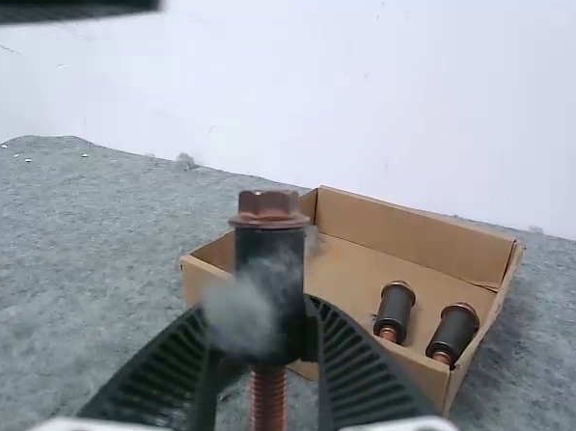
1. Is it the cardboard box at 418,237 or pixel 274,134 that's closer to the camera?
The cardboard box at 418,237
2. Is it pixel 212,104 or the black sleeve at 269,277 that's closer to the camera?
The black sleeve at 269,277
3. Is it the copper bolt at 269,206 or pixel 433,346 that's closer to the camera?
The copper bolt at 269,206
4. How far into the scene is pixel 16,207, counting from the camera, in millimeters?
426 mm
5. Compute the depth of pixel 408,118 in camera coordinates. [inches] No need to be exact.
16 in
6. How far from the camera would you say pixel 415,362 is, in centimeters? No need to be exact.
18 cm
